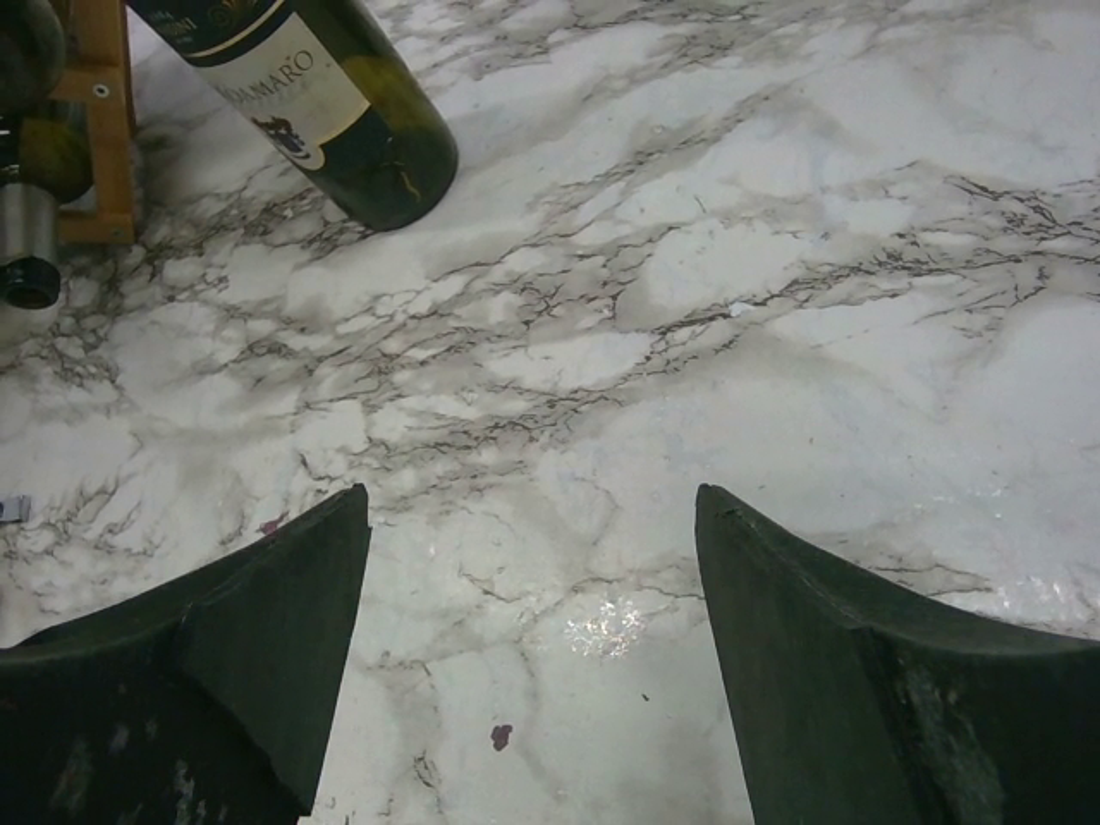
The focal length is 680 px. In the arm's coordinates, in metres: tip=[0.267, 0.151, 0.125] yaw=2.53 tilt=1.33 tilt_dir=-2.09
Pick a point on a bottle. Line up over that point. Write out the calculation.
Bottle: pixel (311, 69)
Spot straight below the gripper: (656, 595)
Offset right in the picture ≈ -0.102 m
Offset up in the picture ≈ 0.201 m
Picture right, in the arm's axes = (cos(yaw), sin(yaw)) = (cos(2.53), sin(2.53)) = (-0.819, 0.574)
Picture up, in the arm's axes = (-sin(yaw), cos(yaw)) = (-0.574, -0.819)
Move = offset right × picture right + offset up × picture up = -0.102 × (-0.819, 0.574) + 0.201 × (-0.574, -0.819) = (-0.032, -0.223) m
Goal = tip + move = (0.267, 0.151) + (-0.032, -0.223) = (0.235, -0.072) m
Length of the move = √((-0.032)² + (-0.223)²) = 0.225 m
Lined up to begin with (within 0.02 m)? 0.225 ≥ 0.02, so no
